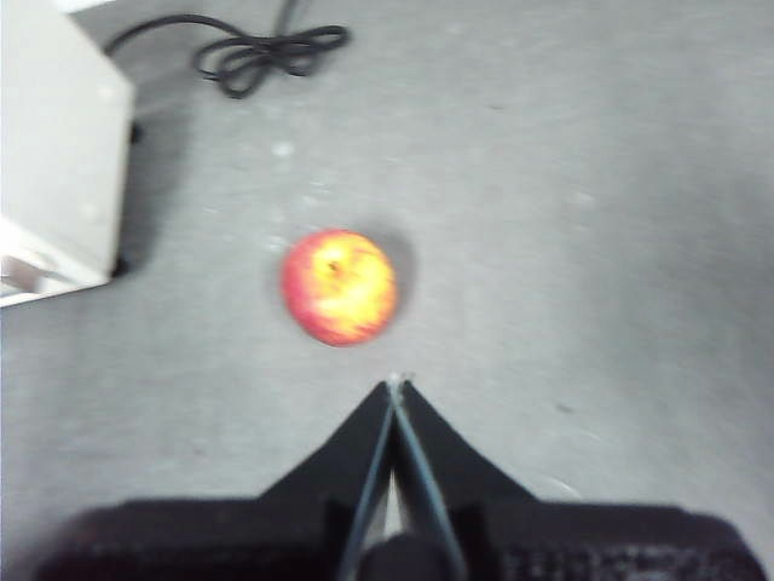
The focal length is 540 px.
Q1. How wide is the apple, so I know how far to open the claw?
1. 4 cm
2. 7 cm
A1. 2

